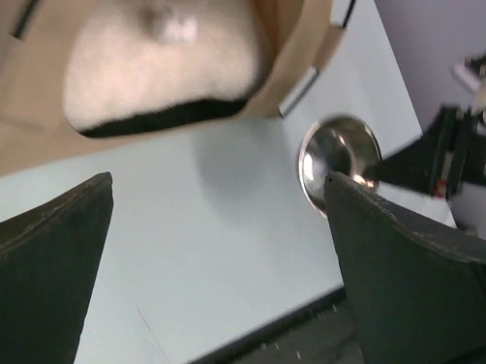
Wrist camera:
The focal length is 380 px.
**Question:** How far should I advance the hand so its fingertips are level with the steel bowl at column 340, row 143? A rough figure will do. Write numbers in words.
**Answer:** Nineteen centimetres

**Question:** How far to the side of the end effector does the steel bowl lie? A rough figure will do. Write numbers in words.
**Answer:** Fourteen centimetres right

